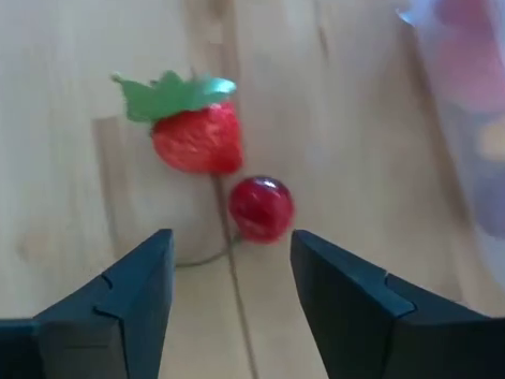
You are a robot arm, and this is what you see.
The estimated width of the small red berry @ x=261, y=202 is 0.9 in.
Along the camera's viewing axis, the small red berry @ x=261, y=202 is 4.9 in out.
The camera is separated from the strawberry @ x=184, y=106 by 4.5 in.
